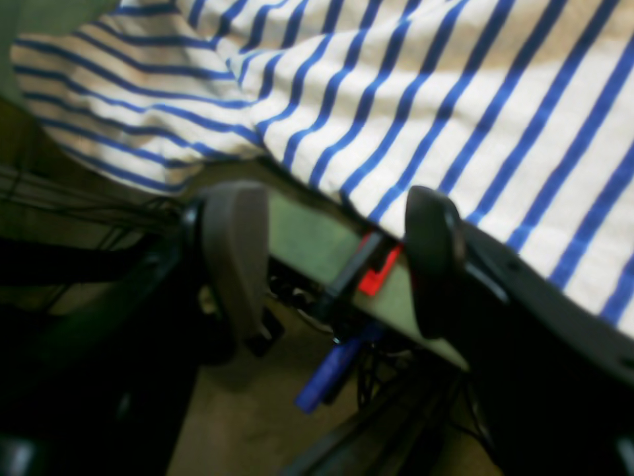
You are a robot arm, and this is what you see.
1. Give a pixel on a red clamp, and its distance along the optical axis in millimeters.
column 378, row 277, 158 mm
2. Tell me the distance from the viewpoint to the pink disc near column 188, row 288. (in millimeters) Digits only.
not found
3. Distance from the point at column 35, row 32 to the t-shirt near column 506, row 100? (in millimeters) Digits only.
352
